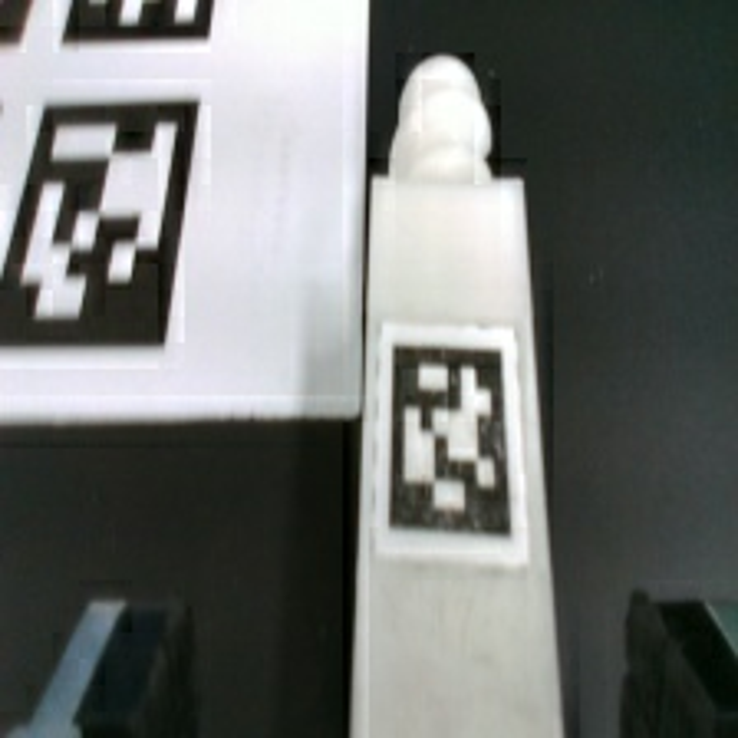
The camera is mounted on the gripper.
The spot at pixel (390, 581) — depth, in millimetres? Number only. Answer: 79
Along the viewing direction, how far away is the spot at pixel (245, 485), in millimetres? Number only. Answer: 119
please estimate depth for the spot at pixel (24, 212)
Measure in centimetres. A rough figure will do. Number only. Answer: 15
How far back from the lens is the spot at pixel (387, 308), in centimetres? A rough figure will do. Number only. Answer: 9
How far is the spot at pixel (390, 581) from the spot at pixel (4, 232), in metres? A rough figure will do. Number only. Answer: 0.13
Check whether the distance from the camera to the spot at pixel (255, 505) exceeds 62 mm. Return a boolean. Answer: True
